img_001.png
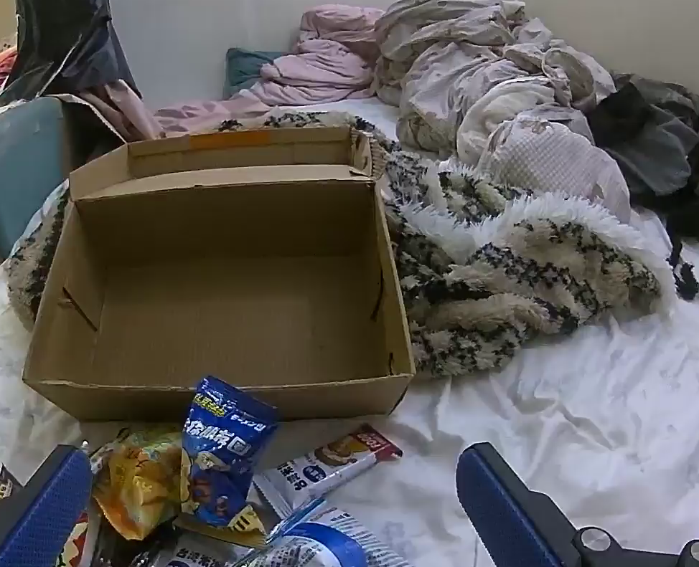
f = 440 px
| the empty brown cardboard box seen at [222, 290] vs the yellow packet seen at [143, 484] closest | the yellow packet |
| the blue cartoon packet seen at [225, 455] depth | 0.214 m |
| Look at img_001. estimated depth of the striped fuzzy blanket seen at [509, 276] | 0.405 m |
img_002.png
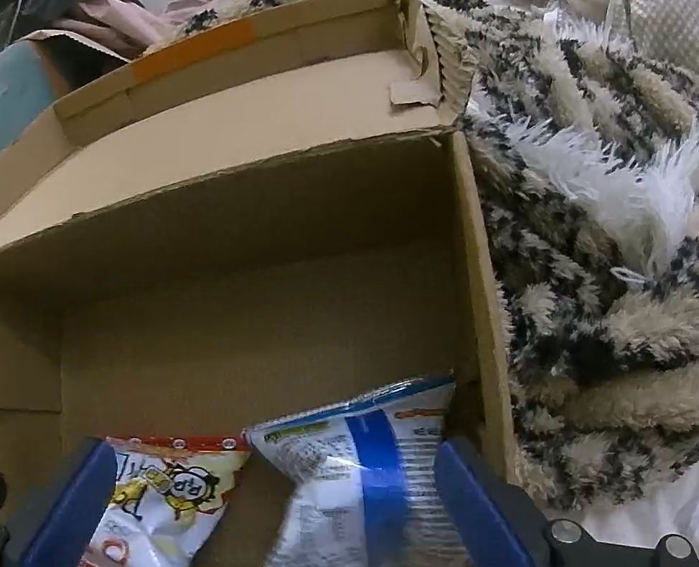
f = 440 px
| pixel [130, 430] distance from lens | 0.244 m |
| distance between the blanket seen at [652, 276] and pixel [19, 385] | 0.362 m |
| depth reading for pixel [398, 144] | 0.145 m |
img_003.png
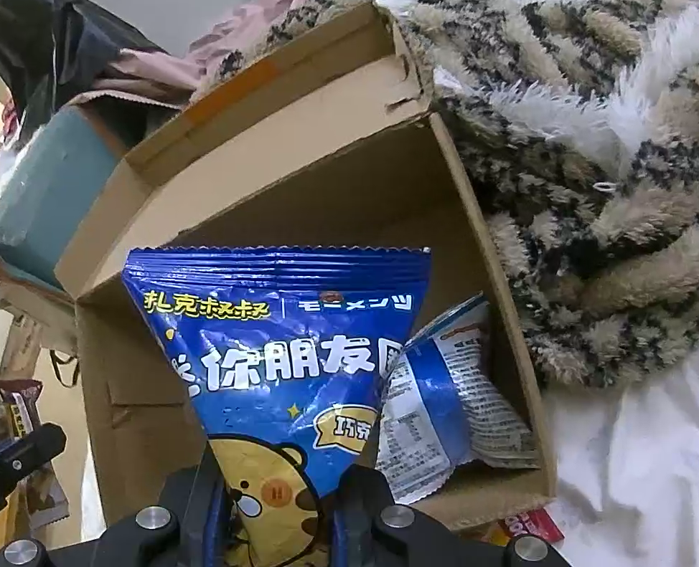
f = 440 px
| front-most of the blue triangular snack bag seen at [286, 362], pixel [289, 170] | the blue triangular snack bag seen at [286, 362] |
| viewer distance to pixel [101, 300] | 0.294 m |
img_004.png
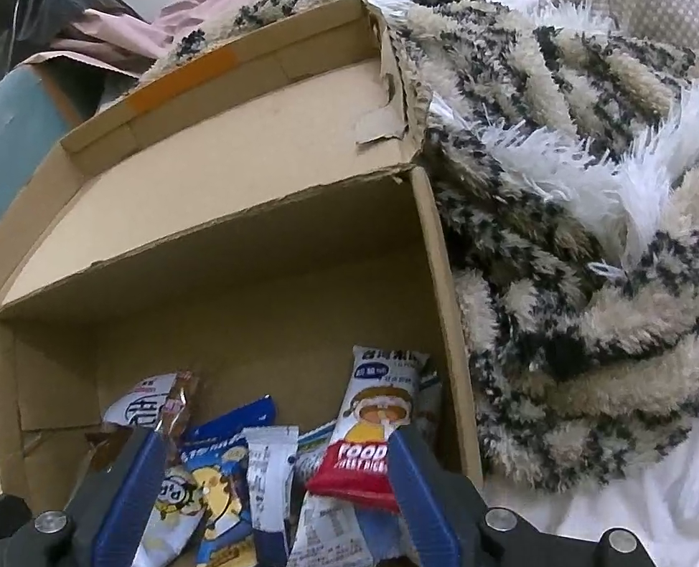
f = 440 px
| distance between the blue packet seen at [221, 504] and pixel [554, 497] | 0.180 m |
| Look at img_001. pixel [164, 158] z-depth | 0.510 m |
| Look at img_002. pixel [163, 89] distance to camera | 0.294 m |
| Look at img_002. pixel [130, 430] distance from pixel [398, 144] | 0.230 m |
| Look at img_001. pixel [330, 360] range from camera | 0.391 m |
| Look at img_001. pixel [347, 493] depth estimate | 0.293 m |
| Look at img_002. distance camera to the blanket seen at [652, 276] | 0.163 m |
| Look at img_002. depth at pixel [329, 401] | 0.226 m |
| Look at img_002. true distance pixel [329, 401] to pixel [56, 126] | 0.314 m |
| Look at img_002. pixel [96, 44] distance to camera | 0.657 m |
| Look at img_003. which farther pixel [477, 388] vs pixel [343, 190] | pixel [343, 190] |
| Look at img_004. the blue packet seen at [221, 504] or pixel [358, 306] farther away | pixel [358, 306] |
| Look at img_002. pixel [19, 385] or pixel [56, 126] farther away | pixel [56, 126] |
